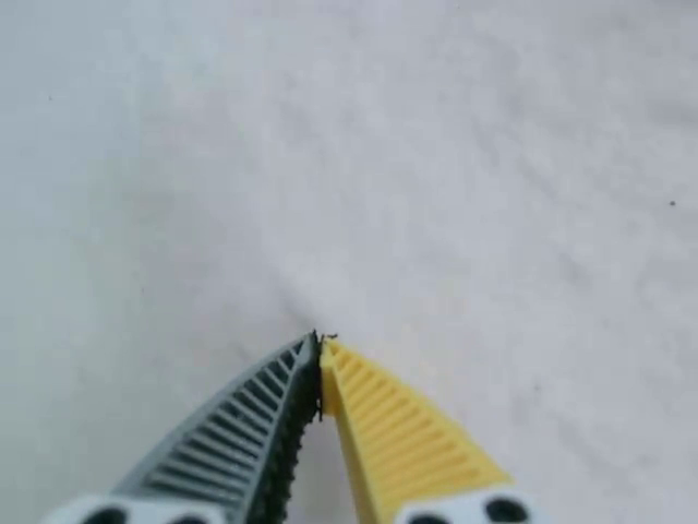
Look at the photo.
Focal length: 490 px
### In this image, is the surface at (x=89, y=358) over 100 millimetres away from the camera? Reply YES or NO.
YES

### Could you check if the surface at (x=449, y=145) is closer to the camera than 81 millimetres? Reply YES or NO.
NO

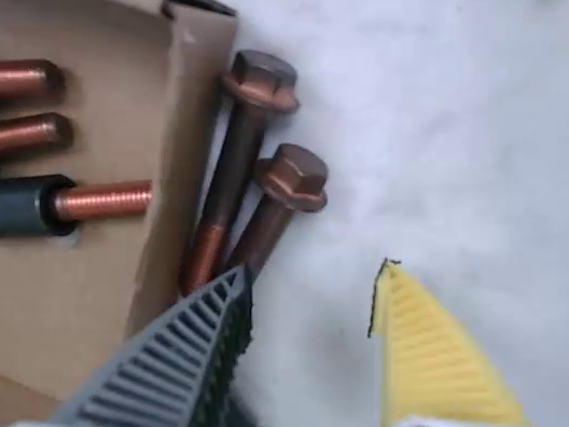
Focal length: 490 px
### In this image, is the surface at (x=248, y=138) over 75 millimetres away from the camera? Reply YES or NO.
YES

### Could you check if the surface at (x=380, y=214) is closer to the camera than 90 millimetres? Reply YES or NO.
NO

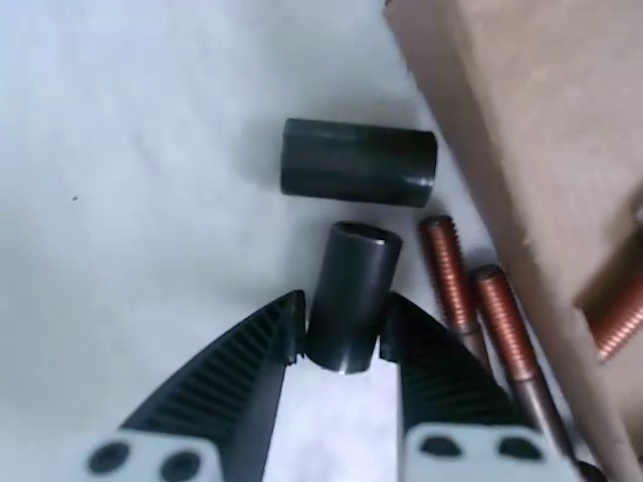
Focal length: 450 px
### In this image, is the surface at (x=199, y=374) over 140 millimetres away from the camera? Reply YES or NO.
NO

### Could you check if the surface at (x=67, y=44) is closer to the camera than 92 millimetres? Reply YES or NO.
NO

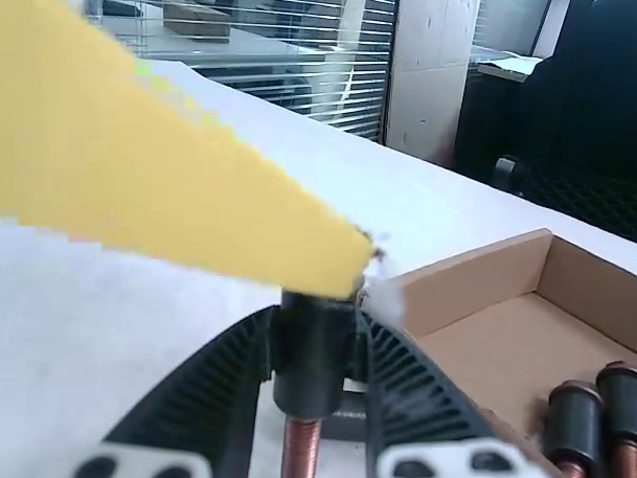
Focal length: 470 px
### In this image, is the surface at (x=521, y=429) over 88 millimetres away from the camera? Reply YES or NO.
YES

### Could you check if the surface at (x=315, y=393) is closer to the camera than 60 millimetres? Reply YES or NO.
NO

